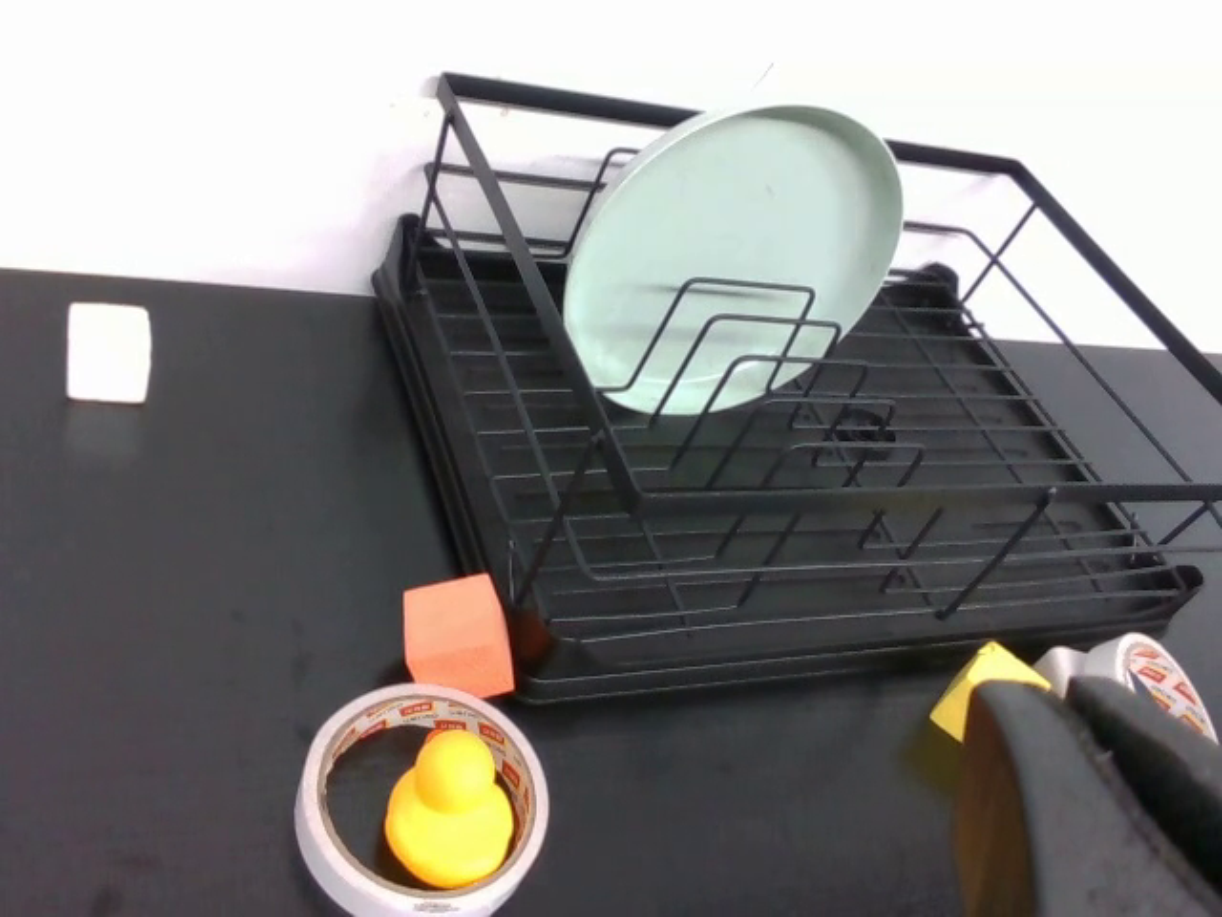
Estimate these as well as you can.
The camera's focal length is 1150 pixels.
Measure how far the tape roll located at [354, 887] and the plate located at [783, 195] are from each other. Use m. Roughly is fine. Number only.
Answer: 0.40
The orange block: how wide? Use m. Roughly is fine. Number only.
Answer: 0.04
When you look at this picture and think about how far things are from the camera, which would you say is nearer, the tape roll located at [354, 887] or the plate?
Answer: tape roll
